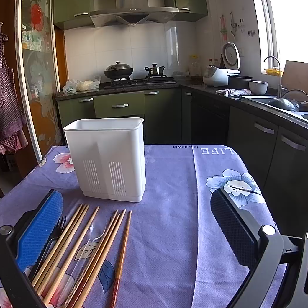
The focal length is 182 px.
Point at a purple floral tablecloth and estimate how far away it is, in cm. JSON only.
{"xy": [165, 228], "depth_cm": 28.6}
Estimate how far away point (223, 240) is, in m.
0.24
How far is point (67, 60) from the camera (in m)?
2.07
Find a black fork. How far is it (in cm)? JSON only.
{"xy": [57, 232], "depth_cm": 28.1}
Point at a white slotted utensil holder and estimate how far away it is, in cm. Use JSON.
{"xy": [109, 158], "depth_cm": 32.0}
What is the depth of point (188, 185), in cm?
39.1
